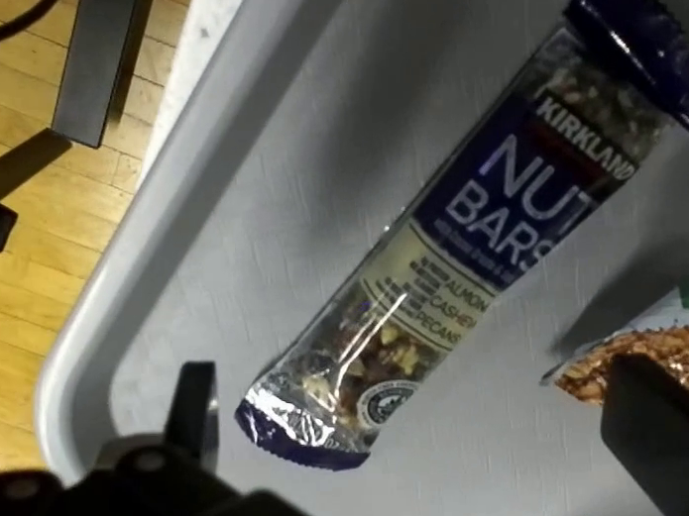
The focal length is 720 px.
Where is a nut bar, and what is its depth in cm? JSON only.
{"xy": [614, 76], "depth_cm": 16.9}
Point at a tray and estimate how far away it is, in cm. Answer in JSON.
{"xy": [372, 51], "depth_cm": 18.5}
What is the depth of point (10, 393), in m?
1.370
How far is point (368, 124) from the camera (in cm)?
19.3
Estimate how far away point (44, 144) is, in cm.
41.6
